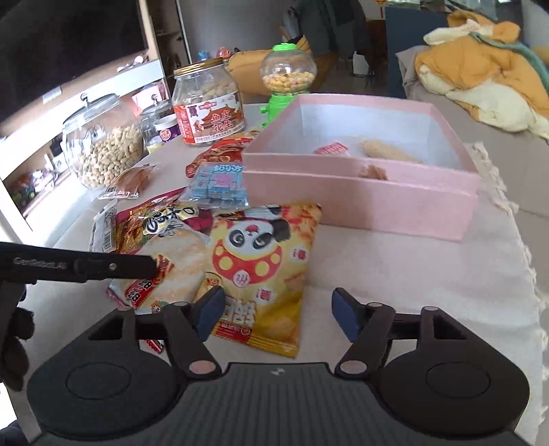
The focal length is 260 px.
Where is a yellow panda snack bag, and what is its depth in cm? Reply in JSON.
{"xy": [258, 254], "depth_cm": 15.7}
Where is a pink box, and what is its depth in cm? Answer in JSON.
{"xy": [431, 199], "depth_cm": 17.1}
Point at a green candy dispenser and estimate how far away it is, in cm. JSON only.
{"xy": [288, 70], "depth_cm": 31.9}
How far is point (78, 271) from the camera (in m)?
0.117
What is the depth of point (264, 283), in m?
0.149
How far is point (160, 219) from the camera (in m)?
0.235
